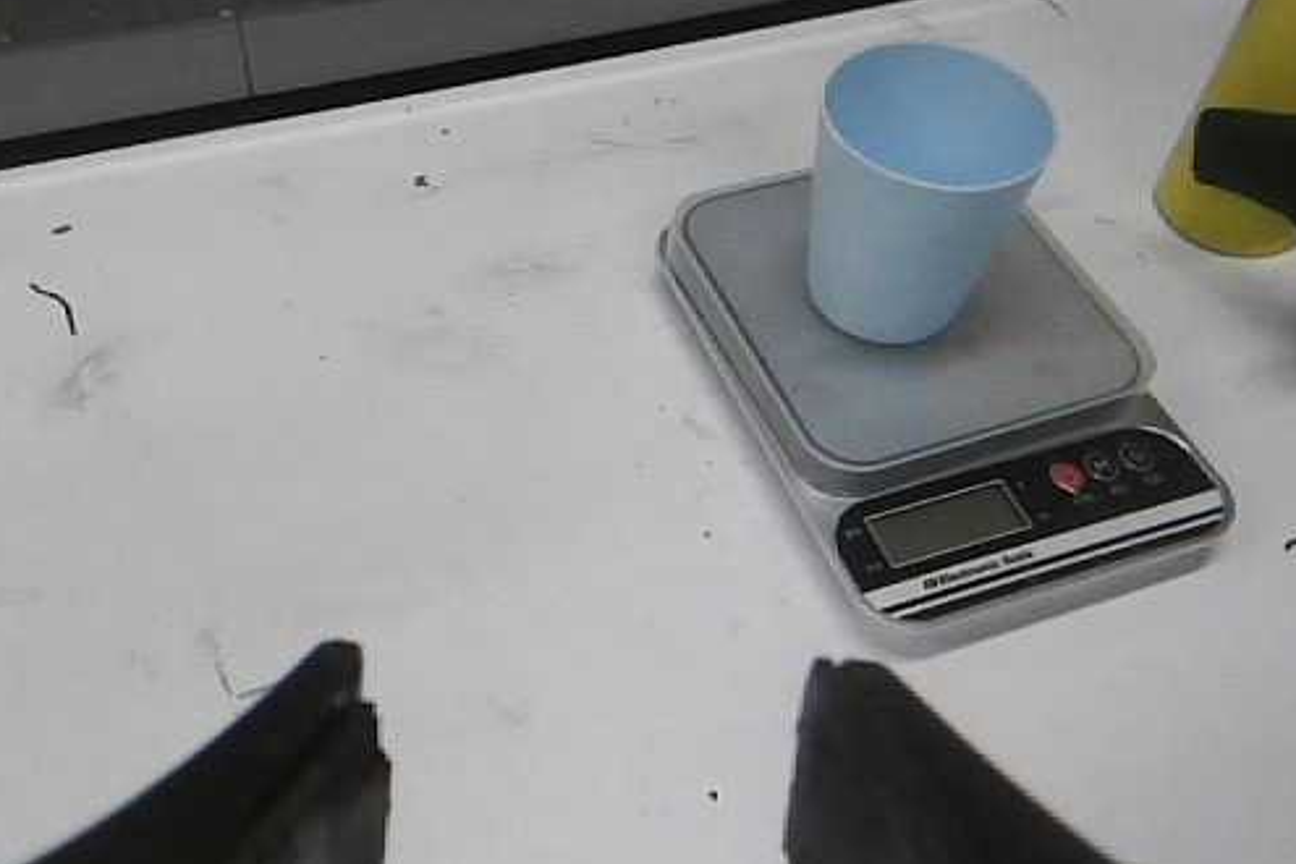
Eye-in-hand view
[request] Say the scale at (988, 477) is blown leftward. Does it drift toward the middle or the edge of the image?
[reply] The middle
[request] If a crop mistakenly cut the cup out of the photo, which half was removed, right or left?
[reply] Right
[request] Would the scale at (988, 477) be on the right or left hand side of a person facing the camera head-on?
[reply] Left
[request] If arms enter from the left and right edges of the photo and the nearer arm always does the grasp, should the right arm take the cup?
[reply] Yes
